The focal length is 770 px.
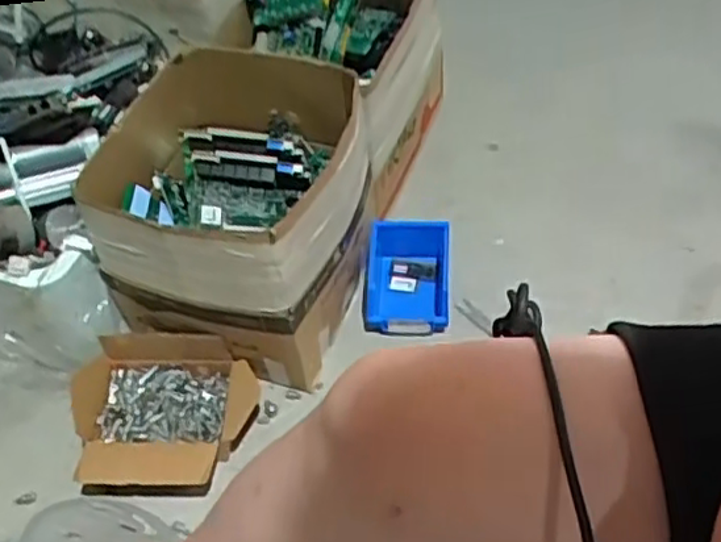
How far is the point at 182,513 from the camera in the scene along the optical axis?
86.8cm

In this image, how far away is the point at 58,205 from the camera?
84.2cm

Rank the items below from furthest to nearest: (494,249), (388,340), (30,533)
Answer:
(494,249), (388,340), (30,533)

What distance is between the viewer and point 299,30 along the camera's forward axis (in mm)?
956

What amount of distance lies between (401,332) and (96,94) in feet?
1.515

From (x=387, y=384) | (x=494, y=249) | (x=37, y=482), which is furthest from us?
(x=494, y=249)

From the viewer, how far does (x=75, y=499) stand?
0.847 meters

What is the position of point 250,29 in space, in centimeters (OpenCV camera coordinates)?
(-13.9, -30.6, 98.0)

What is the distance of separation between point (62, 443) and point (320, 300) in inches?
13.90

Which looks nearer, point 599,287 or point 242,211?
point 242,211

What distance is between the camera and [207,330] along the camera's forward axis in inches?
34.33

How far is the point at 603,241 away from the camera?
3.577ft

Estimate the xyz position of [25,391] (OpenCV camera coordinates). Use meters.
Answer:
(-0.431, 0.155, 0.994)

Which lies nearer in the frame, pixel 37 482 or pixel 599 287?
pixel 37 482

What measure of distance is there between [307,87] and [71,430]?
493 mm

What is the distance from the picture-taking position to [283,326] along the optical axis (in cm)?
84.3

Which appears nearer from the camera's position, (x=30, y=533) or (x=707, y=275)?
(x=30, y=533)

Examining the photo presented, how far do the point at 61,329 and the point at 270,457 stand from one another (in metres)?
0.480

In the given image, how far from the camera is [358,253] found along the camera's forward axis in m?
0.982

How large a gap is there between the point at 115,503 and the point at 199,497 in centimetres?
9.2

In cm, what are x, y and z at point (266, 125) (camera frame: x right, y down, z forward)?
(-11.6, -17.9, 95.2)

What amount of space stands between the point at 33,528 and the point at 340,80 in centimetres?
56.8

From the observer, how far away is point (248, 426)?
36.27 inches
